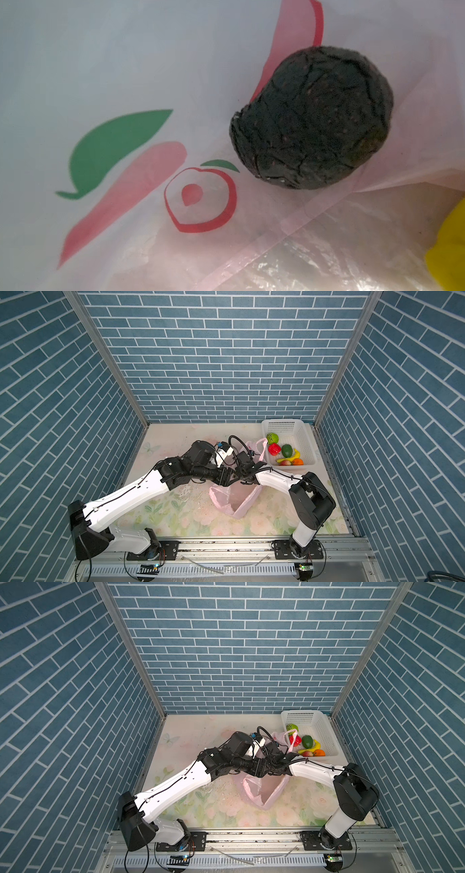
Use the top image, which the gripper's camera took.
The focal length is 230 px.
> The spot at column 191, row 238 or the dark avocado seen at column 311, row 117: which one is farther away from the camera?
The more distant is the spot at column 191, row 238.
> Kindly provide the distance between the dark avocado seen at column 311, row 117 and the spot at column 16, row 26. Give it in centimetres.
It's about 31.9cm.
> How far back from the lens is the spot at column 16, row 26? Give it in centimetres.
Around 27.3cm.
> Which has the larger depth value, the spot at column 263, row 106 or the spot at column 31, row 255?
The spot at column 31, row 255, by depth.
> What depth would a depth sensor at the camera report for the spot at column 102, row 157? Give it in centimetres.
I'd say 20.5cm.
